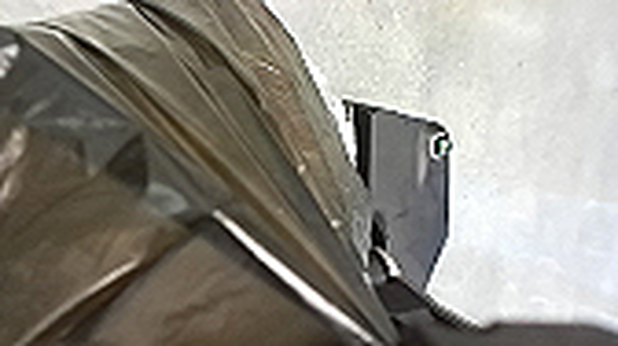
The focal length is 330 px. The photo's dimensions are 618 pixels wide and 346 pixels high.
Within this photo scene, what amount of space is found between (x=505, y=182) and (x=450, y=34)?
65.9 cm

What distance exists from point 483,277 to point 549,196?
53.2 cm

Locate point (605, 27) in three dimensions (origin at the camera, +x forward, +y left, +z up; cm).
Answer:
(156.8, -139.4, 68.6)

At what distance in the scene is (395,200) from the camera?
656 mm

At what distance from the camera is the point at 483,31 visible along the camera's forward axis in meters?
1.166

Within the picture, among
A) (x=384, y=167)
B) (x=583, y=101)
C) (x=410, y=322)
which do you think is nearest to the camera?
(x=410, y=322)

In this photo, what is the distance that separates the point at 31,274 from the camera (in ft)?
0.363

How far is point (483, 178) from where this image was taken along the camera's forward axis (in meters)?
1.293

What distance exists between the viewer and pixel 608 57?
163.2 cm

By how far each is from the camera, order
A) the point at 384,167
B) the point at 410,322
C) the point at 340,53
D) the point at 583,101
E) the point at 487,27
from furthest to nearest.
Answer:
the point at 583,101 → the point at 487,27 → the point at 340,53 → the point at 384,167 → the point at 410,322

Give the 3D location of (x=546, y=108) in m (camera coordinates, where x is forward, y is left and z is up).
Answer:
(1.431, -1.019, 0.277)

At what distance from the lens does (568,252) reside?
1728mm

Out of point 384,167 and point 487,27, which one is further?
point 487,27

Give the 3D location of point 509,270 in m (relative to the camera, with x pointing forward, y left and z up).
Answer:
(1.486, -0.894, -0.435)

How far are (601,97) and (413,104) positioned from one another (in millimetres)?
1276

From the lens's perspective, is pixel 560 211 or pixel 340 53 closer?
pixel 340 53

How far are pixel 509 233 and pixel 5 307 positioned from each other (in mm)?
1659

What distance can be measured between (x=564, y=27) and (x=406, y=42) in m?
0.904

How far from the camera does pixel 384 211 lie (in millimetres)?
642

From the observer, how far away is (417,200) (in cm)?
68.7

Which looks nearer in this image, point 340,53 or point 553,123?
point 340,53

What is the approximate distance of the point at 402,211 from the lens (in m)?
0.667

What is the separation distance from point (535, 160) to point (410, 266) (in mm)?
1124
